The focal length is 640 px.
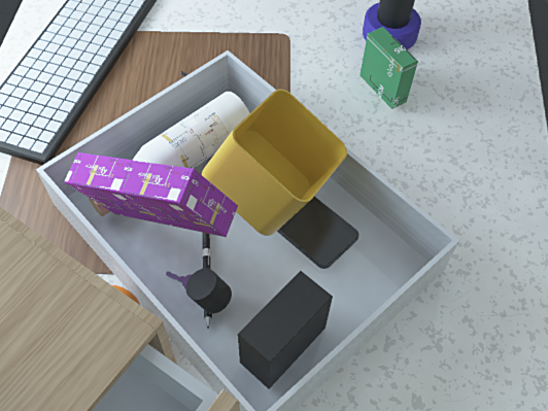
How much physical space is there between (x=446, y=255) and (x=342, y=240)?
128mm

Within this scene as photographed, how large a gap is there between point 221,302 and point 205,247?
9.0 cm

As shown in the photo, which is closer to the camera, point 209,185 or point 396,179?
point 209,185

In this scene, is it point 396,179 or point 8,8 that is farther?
point 8,8

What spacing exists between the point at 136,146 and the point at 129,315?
0.500 meters

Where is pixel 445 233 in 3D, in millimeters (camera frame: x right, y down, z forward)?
(193, 31, 724)

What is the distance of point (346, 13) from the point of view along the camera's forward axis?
1.030m

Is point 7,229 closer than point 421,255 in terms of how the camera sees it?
Yes

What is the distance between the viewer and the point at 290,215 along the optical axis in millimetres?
725

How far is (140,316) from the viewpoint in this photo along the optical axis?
392 millimetres

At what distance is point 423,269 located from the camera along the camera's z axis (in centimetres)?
69.9

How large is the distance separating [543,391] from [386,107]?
429 mm

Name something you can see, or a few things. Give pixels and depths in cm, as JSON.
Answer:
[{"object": "bin", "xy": [282, 155], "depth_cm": 83.1}, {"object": "box", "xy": [387, 67], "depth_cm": 88.2}, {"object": "keyboard", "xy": [61, 71], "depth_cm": 92.6}]

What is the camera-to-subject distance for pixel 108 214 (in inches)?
31.99

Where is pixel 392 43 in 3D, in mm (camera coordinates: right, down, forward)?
(162, -220, 877)

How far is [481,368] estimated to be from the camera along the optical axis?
0.719 meters

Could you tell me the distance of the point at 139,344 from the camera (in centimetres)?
38.3

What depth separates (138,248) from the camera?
0.787 m
